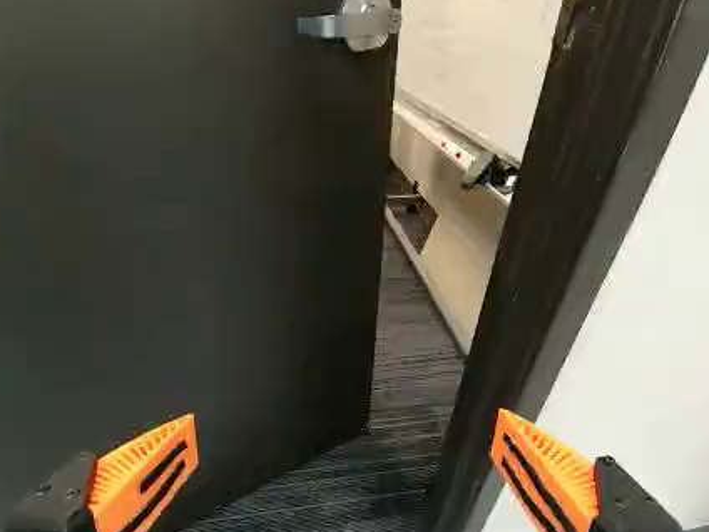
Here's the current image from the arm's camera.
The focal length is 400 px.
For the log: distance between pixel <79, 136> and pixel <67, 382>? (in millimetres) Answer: 382 millimetres
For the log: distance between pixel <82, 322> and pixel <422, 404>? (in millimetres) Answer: 1025 millimetres
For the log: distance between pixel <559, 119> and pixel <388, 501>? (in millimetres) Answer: 973 millimetres
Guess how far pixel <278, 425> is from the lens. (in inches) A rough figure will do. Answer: 37 inches
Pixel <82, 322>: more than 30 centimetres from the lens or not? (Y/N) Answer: Y
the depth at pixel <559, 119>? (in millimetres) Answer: 391 millimetres
